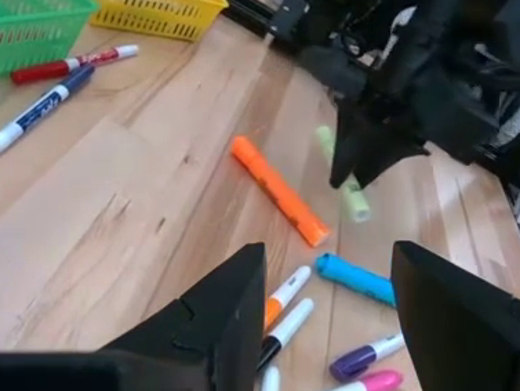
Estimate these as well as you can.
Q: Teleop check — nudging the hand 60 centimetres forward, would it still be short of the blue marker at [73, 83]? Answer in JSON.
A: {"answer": false}
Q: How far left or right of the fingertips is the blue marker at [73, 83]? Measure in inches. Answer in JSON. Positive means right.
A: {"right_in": -7.3}
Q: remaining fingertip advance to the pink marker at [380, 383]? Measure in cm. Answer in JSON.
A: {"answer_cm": 13.4}
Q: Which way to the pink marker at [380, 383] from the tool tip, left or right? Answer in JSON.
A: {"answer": "right"}
